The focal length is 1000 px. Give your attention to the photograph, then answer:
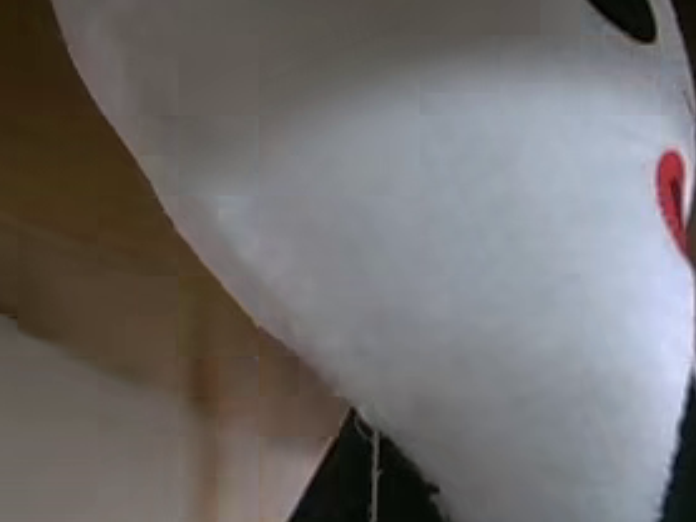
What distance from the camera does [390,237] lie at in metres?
0.065

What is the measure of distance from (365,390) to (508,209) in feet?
0.052

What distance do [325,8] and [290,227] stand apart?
0.62 inches

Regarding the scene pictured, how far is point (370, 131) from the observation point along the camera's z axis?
6.6cm

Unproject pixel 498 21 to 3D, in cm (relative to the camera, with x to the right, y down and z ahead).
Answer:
(1.0, -1.7, 6.7)

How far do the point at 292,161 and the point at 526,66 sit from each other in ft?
0.056

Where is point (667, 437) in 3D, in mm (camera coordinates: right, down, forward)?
(21, 12, 64)

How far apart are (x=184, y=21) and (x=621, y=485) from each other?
0.046 meters

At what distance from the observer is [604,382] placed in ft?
0.205

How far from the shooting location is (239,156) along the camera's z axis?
0.228ft

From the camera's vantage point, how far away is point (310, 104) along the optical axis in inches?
2.67

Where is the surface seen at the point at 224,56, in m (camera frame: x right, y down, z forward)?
(-0.009, -0.015, 0.072)

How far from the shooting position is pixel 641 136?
69 millimetres

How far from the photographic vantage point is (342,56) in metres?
0.068

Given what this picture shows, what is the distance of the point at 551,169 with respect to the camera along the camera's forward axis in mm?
64

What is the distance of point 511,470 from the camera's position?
0.064 metres
